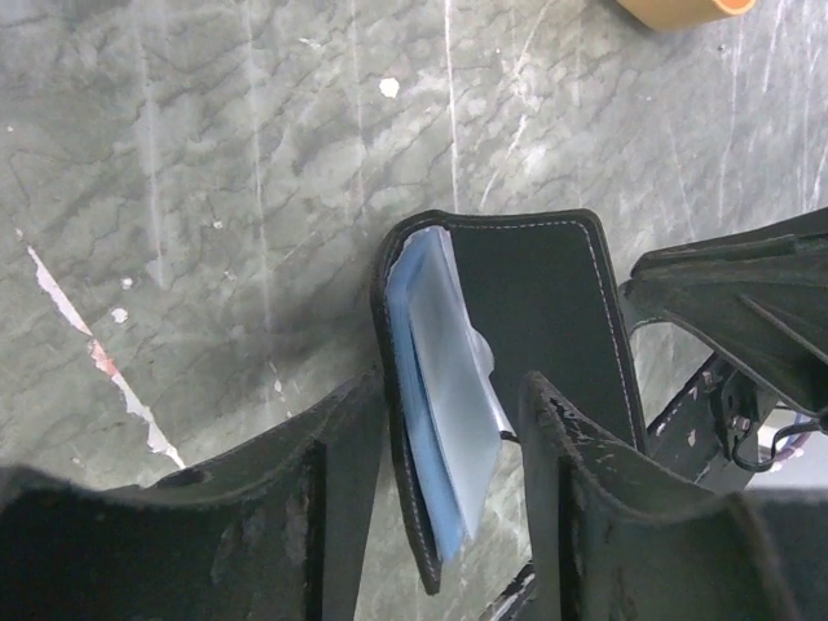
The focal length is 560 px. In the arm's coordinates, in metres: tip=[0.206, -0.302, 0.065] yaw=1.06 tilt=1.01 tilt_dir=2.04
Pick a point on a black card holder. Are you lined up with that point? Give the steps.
Black card holder: pixel (558, 337)
Where the gripper would land, going straight down: (419, 370)
Error right in the image ≈ 0.063 m
Error up in the image ≈ 0.003 m
Image right, in the arm's axes = (cos(yaw), sin(yaw)) = (cos(1.06), sin(1.06)) = (0.489, 0.872)
Image up, in the arm's axes = (-sin(yaw), cos(yaw)) = (-0.872, 0.489)
Move = error right × image right + error up × image up = 0.063 × (0.489, 0.872) + 0.003 × (-0.872, 0.489) = (0.028, 0.056) m
Goal = tip + move = (0.206, -0.302) + (0.028, 0.056) = (0.234, -0.246) m
Length of the move = √(0.028² + 0.056²) = 0.063 m
Lined up (within 0.02 m)? 0.063 ≥ 0.02, so no
